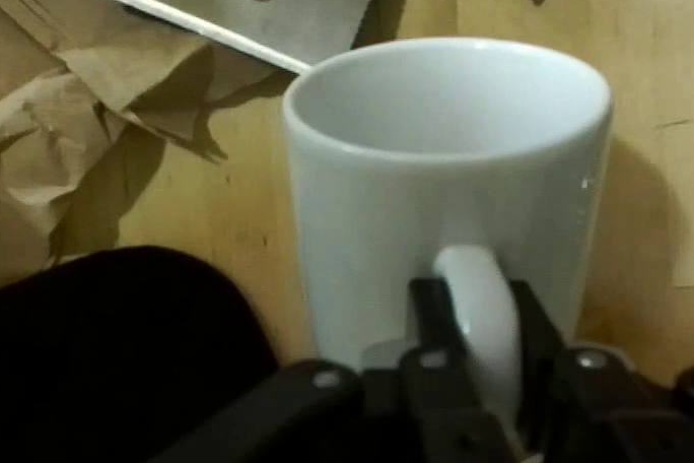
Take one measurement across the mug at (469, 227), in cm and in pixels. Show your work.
Actual size ≈ 7.4 cm
Opposite edges: (293, 198), (589, 247)
Apparent size = sqrt((589 - 293)^2 + (247 - 198)^2) = 300 px
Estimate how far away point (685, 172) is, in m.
0.267
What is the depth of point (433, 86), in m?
0.203
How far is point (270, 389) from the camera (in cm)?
11.7
